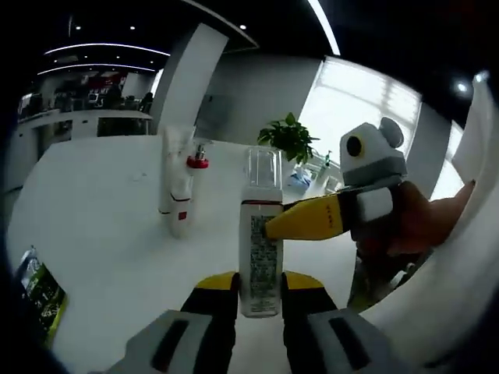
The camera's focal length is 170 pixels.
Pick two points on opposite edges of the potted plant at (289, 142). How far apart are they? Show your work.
Real size ≈ 36.8 cm
Edges: (269, 122), (307, 160)
Size in pixels = √((307 - 269)² + (160 - 122)²) = 54 px
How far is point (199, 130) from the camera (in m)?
3.32
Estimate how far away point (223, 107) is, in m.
2.92
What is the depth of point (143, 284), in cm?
16.1
